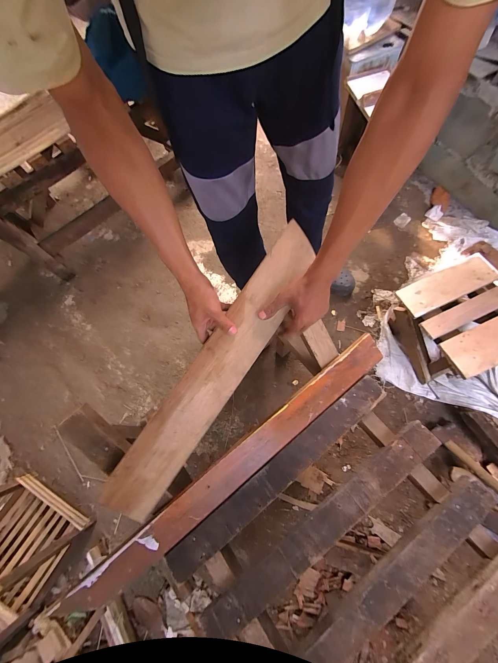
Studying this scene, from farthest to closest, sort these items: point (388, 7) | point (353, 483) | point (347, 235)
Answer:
point (388, 7) → point (353, 483) → point (347, 235)

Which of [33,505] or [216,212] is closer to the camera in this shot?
[216,212]

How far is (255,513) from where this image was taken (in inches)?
22.13

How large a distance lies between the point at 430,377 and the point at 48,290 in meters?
1.69

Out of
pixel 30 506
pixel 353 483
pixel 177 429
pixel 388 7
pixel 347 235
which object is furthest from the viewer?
pixel 388 7

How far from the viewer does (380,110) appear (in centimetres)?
28.5

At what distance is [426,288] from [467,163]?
75.7 centimetres

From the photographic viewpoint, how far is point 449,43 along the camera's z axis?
0.723ft

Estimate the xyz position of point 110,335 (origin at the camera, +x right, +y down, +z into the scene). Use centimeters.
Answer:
(-61.2, 1.8, 113.2)

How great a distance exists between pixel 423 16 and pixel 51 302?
4.894 feet

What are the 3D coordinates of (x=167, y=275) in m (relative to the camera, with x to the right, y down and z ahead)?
(-0.392, -0.270, 1.232)

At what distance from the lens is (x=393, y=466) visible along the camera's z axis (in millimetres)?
577

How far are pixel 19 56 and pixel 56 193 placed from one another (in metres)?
1.69

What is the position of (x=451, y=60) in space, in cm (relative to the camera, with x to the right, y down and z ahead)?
(18.2, -24.3, 22.9)

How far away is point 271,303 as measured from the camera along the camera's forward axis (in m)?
0.49

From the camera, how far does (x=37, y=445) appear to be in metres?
0.95

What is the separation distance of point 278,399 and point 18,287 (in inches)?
53.51

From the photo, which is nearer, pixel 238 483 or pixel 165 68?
pixel 165 68

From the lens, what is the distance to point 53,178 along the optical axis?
97.4cm

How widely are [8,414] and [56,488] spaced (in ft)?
1.16

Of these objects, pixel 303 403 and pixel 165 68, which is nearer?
pixel 165 68

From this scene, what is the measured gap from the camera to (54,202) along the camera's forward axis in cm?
146.5

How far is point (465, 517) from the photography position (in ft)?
1.76
